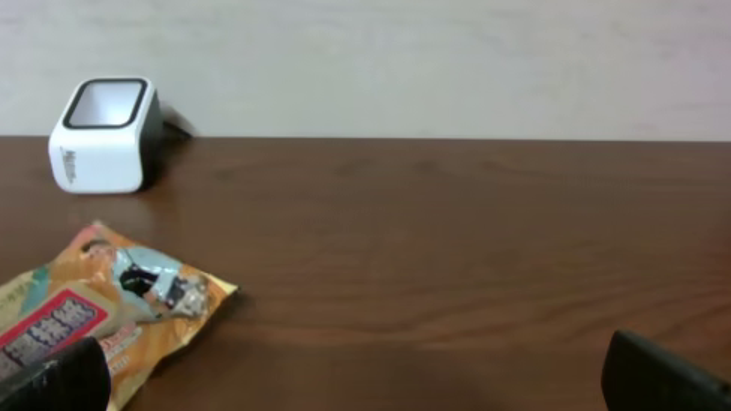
Q: What would the camera-frame (x right, y down, z forward) coordinates of the packet be, in cm, if you shifted the origin to the gripper's fingertips?
A: (-14.4, 2.1, 20.6)
Q: What are the coordinates, in cm, of the white barcode scanner in a camera-centered frame with axes x right, y down, z forward?
A: (-22.8, -7.1, 45.9)
